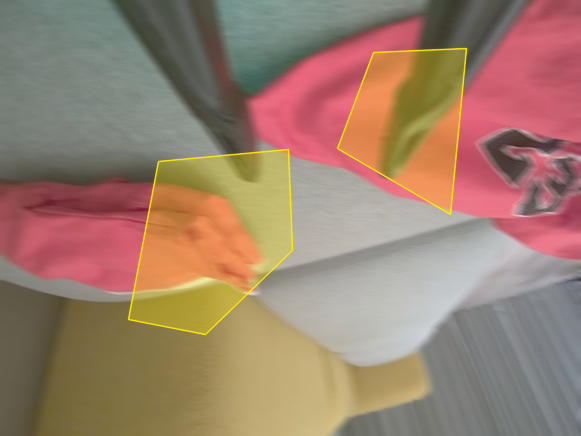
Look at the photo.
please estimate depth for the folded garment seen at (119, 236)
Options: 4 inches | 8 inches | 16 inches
8 inches

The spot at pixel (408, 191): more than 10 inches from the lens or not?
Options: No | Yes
No

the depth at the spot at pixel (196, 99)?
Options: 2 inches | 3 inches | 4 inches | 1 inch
3 inches

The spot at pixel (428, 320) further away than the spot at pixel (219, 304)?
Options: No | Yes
Yes

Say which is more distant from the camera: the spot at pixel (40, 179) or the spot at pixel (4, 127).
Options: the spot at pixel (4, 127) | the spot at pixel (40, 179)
the spot at pixel (40, 179)

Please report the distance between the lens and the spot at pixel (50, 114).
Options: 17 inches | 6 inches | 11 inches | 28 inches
6 inches

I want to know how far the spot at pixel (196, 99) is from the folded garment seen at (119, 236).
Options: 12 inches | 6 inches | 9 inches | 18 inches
6 inches

